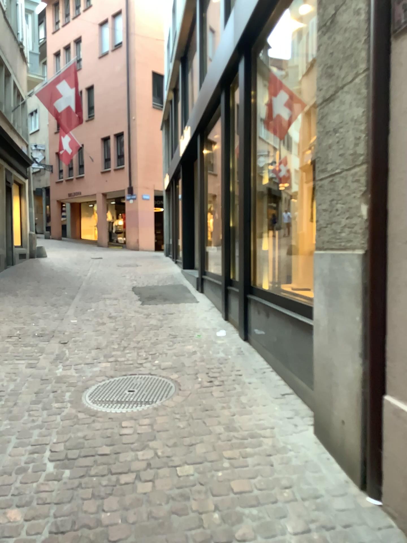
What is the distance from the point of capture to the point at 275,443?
2.59m

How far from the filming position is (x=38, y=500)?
83.5 inches

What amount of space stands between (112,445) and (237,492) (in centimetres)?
84

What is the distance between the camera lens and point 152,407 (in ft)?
10.3

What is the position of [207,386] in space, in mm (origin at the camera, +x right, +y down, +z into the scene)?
(40, 944, 3508)

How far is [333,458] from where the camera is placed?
2.41 metres

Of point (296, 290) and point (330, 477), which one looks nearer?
point (330, 477)

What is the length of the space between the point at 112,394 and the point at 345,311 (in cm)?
194

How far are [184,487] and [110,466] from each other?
45 centimetres

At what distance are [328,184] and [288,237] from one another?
2579mm

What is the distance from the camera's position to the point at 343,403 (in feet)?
7.54

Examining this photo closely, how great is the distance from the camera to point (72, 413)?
306 centimetres

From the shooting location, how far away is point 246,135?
4.80 meters

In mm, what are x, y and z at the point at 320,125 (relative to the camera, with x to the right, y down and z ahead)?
(643, -768, 2451)

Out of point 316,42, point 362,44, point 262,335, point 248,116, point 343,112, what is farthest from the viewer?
point 248,116

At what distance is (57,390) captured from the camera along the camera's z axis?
3.47 metres

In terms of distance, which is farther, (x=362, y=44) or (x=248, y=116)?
(x=248, y=116)

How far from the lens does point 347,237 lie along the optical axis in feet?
7.32

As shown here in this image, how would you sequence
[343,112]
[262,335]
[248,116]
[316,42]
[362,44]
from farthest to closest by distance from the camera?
1. [248,116]
2. [262,335]
3. [316,42]
4. [343,112]
5. [362,44]

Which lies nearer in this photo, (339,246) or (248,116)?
(339,246)

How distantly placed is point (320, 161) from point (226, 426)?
1.70 metres

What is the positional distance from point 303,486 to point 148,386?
1.65 meters

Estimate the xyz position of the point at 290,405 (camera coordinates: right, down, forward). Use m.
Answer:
(0.61, 0.97, 3.11)
